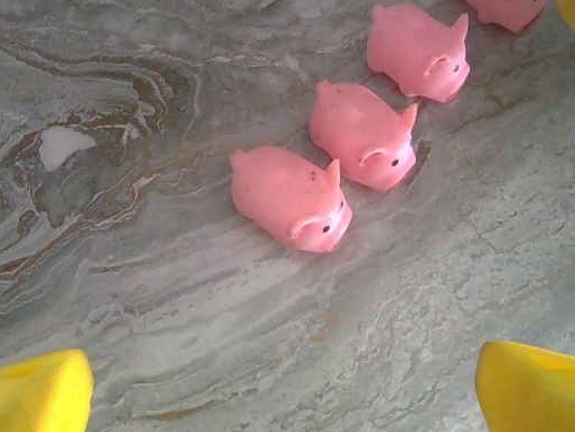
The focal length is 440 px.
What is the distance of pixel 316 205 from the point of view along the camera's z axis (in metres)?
0.154

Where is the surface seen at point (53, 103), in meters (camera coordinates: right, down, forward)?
(-0.098, -0.047, 0.181)

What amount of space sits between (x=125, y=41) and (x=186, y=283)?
0.368 ft

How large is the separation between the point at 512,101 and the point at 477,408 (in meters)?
0.136

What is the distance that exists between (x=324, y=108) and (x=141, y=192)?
0.260ft

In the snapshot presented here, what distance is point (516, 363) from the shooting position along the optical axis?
80 mm

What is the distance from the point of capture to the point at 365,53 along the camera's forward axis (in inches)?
8.09

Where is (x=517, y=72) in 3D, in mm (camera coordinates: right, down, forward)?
(110, -68, 212)

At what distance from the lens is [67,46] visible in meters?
0.189

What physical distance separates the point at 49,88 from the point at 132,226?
72mm

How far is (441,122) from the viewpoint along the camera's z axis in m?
0.199

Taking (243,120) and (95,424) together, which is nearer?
(95,424)

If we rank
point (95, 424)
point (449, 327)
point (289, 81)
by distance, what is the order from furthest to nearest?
point (289, 81) → point (449, 327) → point (95, 424)

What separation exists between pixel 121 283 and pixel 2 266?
0.044 meters

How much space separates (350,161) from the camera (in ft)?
0.552

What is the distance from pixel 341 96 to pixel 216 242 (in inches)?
2.91

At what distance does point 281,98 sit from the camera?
0.194m

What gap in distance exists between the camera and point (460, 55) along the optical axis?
7.16 inches

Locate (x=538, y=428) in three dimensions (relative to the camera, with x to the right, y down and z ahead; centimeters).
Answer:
(4.1, 3.5, 7.4)

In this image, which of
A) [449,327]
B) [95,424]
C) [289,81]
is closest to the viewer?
[95,424]

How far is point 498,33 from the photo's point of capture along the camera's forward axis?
0.714 feet

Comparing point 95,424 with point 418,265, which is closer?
point 95,424

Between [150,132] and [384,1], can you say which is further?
[384,1]
